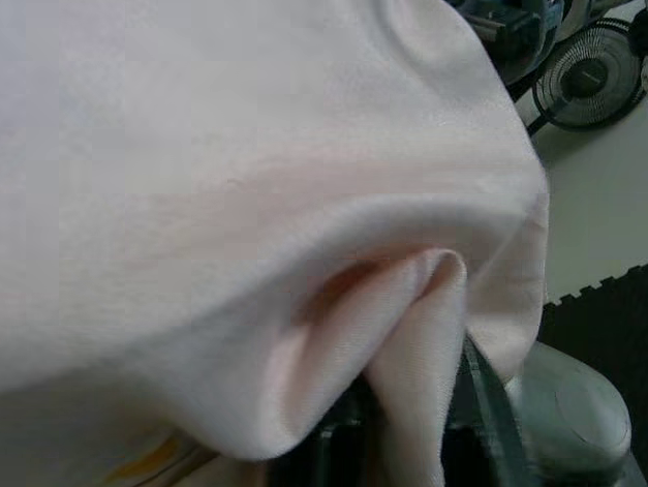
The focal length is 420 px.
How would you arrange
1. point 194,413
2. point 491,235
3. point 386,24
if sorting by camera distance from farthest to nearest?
point 386,24
point 491,235
point 194,413

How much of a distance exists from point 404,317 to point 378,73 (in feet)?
0.20

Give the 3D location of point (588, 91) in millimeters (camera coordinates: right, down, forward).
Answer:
(569, -327, 897)

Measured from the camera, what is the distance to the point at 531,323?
11.0cm

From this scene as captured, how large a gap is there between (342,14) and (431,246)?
0.212 feet

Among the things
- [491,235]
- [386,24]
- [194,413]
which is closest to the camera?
[194,413]

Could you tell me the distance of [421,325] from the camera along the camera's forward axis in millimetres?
65

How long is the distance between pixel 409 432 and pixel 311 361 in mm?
18

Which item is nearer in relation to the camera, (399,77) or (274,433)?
(274,433)

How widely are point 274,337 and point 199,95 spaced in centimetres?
4.4

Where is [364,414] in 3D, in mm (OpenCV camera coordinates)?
(6, 26, 65)

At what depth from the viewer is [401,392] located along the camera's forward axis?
6.3 centimetres

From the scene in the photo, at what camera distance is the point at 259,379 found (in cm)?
6.1

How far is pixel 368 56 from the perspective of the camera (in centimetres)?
9.9

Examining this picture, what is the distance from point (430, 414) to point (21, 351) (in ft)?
0.20

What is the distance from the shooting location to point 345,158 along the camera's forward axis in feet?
0.26

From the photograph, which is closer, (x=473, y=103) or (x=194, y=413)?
(x=194, y=413)

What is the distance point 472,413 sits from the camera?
6.4cm

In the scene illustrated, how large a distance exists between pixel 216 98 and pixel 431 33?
0.194 ft

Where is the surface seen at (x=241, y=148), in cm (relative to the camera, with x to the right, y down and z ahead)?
(-1.4, -1.6, 7.2)

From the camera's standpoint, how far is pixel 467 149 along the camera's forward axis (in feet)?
0.30

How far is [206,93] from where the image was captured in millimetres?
75

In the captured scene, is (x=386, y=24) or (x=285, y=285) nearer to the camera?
(x=285, y=285)
